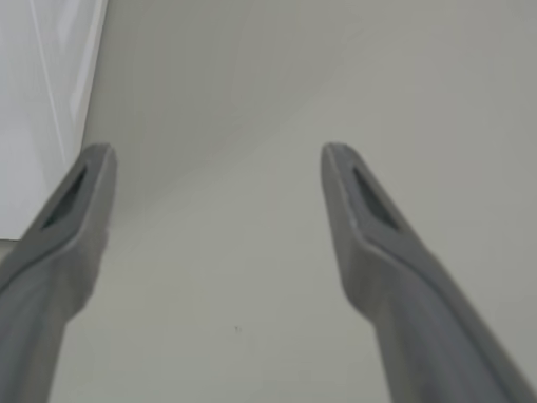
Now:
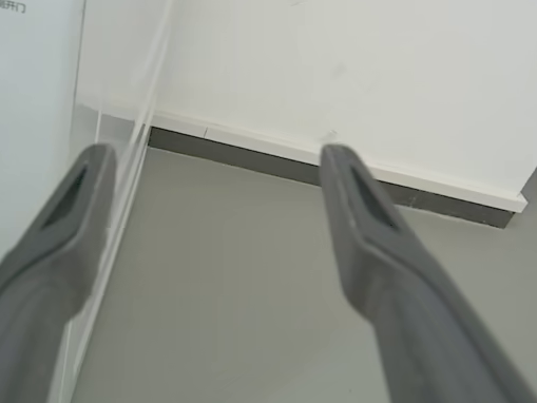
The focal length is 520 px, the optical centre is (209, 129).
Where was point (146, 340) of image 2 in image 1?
[146, 96]
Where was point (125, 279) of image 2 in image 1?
[116, 45]
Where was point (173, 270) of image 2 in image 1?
[165, 30]
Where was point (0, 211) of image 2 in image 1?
out of view
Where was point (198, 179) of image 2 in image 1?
out of view
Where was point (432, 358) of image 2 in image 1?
on the gripper
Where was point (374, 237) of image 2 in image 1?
on the gripper
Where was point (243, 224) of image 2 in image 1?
out of view
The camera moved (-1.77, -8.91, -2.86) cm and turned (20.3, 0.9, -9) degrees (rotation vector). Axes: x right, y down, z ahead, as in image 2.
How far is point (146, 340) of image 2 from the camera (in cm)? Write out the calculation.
Same point in image 1: (146, 96)
Lens distortion: small
Without the rotation = (146, 96) rotated by (-20.3, -0.9, 9) degrees = (126, 273)
Shift in y = 273 − 340 = -67 px
Pixels from centre = 273 − 129 = 144 px
Depth = (focal length × move down − pixels from centre × move ahead) / shift = (520 × (-8.91) − 144 × (-2.86)) / (-67) = (-4633.2 − (-411.84)) / (-67) = -4221.36 / (-67) = 63.0 cm
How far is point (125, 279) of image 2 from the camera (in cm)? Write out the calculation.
Same point in image 1: (116, 45)
Lens distortion: small
Without the rotation = (116, 45) rotated by (-20.3, -0.9, 9) degrees = (107, 216)
Shift in y = 216 − 279 = -63 px
Pixels from centre = 216 − 129 = 87 px
Depth = (focal length × move down − pixels from centre × move ahead) / shift = (520 × (-8.91) − 87 × (-2.86)) / (-63) = (-4633.2 − (-248.82)) / (-63) = -4384.38 / (-63) = 69.6 cm
